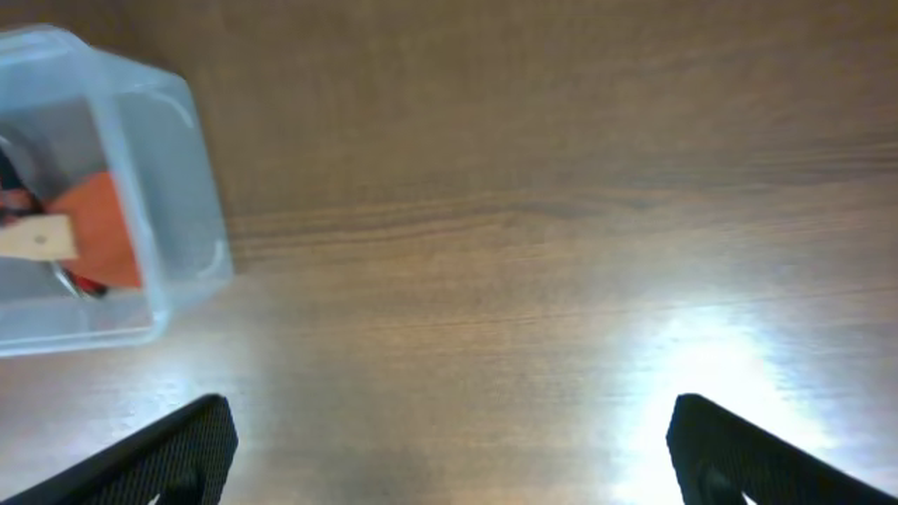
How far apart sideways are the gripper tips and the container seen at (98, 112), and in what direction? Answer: Probably 19.6 centimeters to the left.
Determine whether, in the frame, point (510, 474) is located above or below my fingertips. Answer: Point (510, 474) appears below the fingertips in the frame.
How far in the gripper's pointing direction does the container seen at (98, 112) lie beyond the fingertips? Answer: Estimated 19.0 centimeters.
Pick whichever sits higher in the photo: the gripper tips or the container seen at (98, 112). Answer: The container seen at (98, 112) is higher in the photo.
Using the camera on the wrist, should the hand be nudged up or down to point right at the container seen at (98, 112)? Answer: Up in the wrist-cam view.
